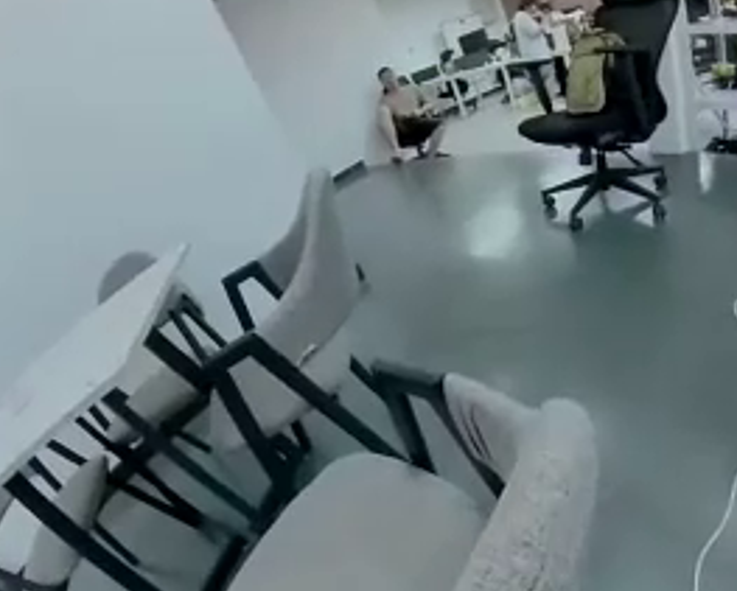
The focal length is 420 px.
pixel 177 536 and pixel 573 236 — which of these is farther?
pixel 573 236

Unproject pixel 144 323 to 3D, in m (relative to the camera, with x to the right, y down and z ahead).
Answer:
(-0.370, 0.030, 0.700)

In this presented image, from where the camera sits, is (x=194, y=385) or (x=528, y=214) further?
(x=528, y=214)

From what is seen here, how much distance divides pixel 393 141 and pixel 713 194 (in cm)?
363.1

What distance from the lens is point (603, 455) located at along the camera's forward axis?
880mm

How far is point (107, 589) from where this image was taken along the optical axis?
1328 millimetres

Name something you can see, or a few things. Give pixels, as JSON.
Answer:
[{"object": "backrest", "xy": [514, 539]}]

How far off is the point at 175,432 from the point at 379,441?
44.21 inches

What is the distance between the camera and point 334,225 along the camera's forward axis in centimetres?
87.0

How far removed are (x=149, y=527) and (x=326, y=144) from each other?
4337 mm

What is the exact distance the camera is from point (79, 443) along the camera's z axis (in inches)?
63.13

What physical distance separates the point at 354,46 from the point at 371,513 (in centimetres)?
544.1

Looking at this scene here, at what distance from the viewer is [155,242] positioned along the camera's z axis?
5.883ft

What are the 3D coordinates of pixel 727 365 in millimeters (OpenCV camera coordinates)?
(977, 129, 910)

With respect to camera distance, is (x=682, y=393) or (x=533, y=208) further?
(x=533, y=208)

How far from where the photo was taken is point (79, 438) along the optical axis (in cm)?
160.7

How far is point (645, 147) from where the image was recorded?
2372 mm

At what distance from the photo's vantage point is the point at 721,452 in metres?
0.722
